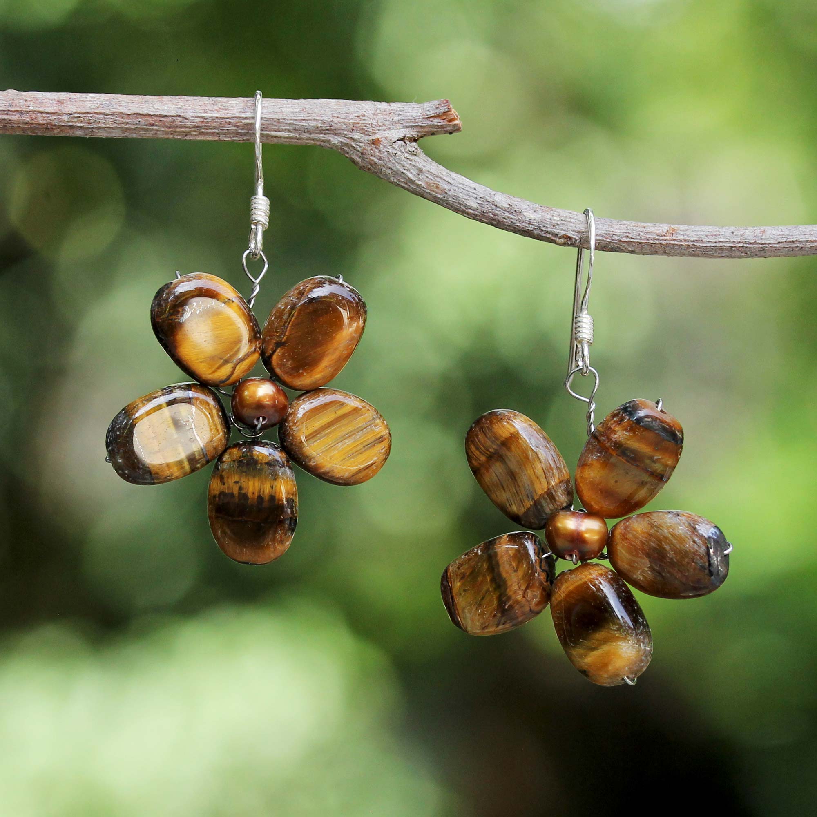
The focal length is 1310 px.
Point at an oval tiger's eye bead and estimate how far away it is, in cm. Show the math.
Pixel: (167, 434)
Endpoints: (110, 460), (223, 409)
Size in the image = sqrt((223 - 110)**2 + (460 - 409)**2) = 124 px
Actual size ~ 1.3 cm
Distance from the camera = focal length * actual size / size in the image = 1310 * 1.3 / 124 = 13.7 cm
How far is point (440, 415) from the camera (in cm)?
19.0
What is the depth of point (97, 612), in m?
0.18
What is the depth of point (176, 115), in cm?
14.0
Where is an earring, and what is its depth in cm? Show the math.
Pixel: (584, 532)
Endpoints: (584, 673), (587, 209)
Size in the image = sqrt((587 - 584)**2 + (673 - 209)**2) = 464 px
Actual size ~ 4.9 cm
Distance from the camera = focal length * actual size / size in the image = 1310 * 4.9 / 464 = 13.8 cm
